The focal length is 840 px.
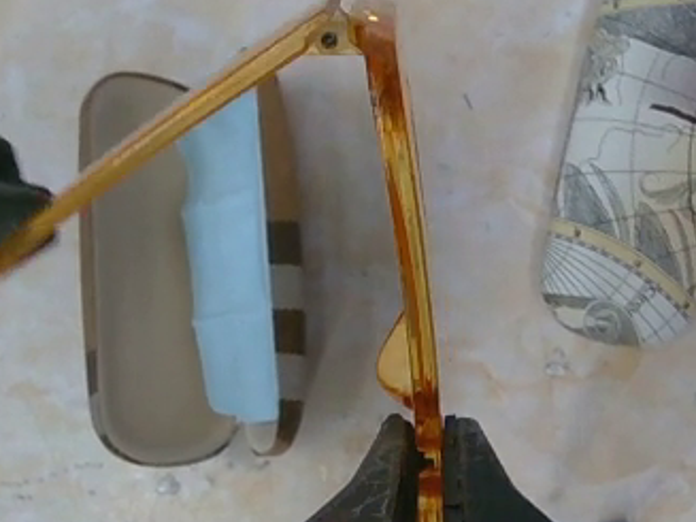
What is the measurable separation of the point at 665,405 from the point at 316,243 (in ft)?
0.52

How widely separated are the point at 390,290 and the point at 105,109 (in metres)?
0.13

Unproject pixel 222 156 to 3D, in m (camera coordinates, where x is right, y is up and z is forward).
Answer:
(-0.051, 0.043, 0.363)

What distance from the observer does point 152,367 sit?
0.34 meters

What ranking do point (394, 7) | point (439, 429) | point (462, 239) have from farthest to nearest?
1. point (394, 7)
2. point (462, 239)
3. point (439, 429)

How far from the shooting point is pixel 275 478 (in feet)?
1.14

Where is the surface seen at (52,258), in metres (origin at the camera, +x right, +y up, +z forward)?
(-0.133, 0.000, 0.400)

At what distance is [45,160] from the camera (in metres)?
0.41

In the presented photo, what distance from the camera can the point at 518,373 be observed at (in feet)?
1.07

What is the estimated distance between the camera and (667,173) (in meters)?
0.29

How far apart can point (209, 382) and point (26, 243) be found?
20.3 cm

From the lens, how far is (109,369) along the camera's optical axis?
1.062 feet

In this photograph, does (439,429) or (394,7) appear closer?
(439,429)

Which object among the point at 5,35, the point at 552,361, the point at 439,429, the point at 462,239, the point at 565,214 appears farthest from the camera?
the point at 5,35

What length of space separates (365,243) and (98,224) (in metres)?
0.10

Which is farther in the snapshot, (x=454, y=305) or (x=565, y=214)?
(x=454, y=305)

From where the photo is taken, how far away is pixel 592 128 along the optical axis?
0.985 feet

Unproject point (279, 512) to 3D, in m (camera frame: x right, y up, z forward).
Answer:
(-0.028, -0.104, 0.344)

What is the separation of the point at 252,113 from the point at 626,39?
0.465ft

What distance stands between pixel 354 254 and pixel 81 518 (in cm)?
16.4

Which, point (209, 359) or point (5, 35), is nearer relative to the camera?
point (209, 359)

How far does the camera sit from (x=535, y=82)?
0.35 m

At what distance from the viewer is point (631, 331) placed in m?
0.29
